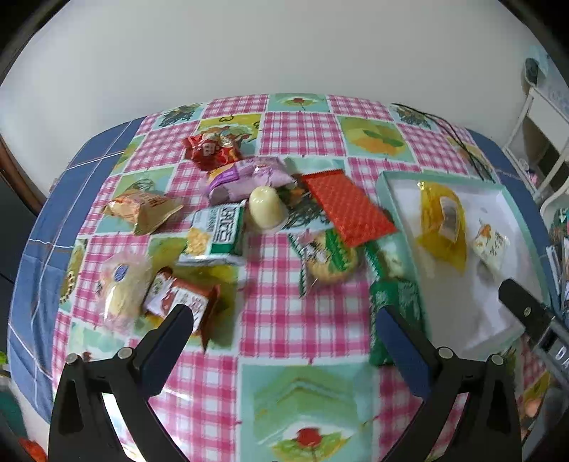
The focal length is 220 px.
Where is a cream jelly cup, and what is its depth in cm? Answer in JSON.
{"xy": [265, 206], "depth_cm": 20.7}
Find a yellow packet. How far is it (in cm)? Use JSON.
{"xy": [443, 223], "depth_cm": 17.1}
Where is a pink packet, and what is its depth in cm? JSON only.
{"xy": [248, 175], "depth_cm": 22.3}
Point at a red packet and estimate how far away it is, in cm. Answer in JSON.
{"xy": [350, 210], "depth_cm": 20.6}
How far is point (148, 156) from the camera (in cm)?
30.3
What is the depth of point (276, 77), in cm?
35.0
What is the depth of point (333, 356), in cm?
16.6
